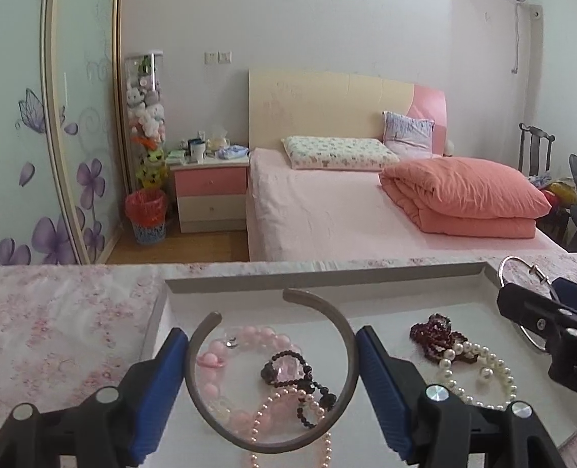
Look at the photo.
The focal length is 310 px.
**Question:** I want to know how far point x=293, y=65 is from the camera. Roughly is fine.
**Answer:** 1.9 meters

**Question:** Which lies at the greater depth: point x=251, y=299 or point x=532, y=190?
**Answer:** point x=532, y=190

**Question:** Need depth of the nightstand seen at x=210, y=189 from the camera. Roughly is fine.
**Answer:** 1.8 meters

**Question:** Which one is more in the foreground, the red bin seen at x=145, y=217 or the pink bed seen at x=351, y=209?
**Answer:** the pink bed

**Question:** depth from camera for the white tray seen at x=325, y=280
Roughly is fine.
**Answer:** 0.3 meters

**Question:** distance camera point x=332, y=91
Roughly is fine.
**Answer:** 2.0 meters

